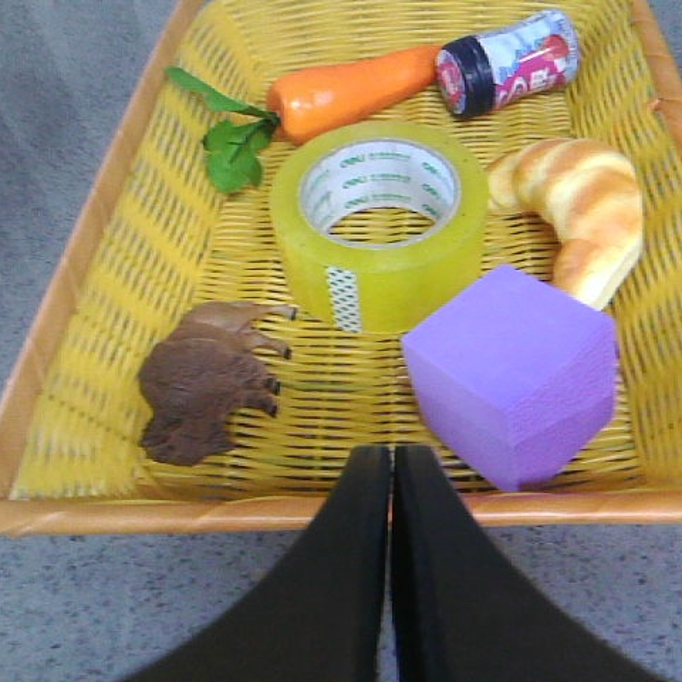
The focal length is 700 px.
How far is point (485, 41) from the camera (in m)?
0.427
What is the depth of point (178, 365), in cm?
30.4
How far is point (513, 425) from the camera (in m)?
0.248
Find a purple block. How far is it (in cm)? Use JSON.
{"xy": [512, 365], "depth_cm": 25.8}
